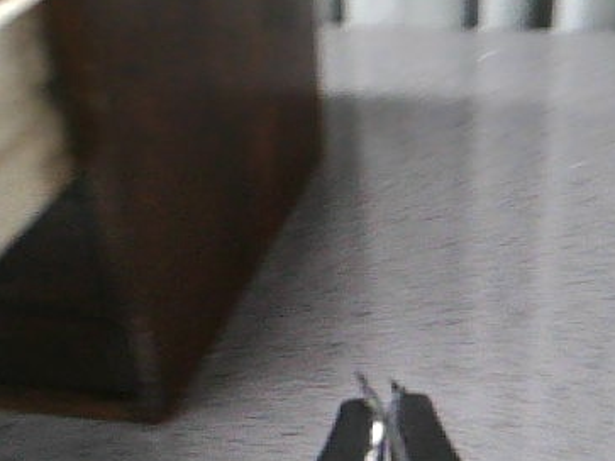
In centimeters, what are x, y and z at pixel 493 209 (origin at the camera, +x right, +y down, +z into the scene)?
(10.7, -1.2, 46.9)

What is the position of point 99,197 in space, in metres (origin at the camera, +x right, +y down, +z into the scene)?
(-0.071, -0.011, 0.294)

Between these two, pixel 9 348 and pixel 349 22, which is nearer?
pixel 9 348

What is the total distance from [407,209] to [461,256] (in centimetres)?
6.0

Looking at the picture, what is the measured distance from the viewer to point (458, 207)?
0.475 metres

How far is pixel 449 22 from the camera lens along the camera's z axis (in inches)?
29.06

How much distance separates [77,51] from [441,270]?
0.220 m

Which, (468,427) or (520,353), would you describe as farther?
(520,353)

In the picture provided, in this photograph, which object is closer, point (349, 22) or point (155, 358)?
point (155, 358)

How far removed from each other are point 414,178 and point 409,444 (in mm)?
424

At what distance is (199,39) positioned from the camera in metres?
0.345

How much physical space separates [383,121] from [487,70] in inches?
4.78

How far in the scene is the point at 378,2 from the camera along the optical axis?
748mm

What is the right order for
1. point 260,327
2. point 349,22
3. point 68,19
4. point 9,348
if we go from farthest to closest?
1. point 349,22
2. point 260,327
3. point 9,348
4. point 68,19

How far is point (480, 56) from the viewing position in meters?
0.677

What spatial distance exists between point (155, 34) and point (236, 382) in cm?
14.9

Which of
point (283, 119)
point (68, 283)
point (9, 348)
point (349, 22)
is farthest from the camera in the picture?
point (349, 22)

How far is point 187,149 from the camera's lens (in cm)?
34.2

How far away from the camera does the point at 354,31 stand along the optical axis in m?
0.764

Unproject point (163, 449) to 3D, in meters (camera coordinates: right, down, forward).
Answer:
(-0.056, 0.086, 0.334)

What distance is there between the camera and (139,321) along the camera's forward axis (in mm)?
321

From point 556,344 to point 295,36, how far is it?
0.743ft

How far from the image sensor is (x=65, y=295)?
1.057 feet
